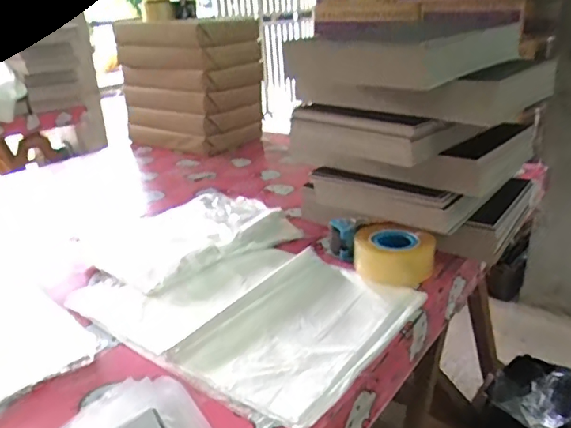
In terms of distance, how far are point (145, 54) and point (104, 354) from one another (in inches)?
41.89

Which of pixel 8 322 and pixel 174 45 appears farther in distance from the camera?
pixel 174 45

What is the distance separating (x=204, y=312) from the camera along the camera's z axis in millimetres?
748

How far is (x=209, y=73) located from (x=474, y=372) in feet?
4.299

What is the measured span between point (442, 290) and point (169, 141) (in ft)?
3.496

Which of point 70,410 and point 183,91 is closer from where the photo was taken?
point 70,410

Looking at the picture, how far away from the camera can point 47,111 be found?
250.6 centimetres

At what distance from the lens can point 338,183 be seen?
0.913m

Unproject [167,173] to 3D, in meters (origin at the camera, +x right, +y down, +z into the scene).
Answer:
(-0.322, -0.111, 1.402)

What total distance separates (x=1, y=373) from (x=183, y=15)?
1.208 m

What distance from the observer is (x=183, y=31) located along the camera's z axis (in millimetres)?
1386

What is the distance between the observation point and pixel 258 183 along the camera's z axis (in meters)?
1.201

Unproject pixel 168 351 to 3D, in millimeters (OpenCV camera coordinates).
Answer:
(-147, 173, 648)

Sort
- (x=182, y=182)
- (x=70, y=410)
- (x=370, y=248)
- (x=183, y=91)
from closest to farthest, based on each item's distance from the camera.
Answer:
1. (x=70, y=410)
2. (x=370, y=248)
3. (x=182, y=182)
4. (x=183, y=91)

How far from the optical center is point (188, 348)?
25.80 inches

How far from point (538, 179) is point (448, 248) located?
527mm

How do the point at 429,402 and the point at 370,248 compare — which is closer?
the point at 370,248

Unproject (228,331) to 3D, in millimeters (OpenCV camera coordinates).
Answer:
(-77, 158, 690)

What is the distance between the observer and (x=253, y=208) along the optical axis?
1.031 m

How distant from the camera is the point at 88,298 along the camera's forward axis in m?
0.790

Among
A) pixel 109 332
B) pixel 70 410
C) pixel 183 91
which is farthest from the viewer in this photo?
pixel 183 91

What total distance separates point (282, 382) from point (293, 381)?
0.013 m

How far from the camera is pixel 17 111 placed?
7.108 feet
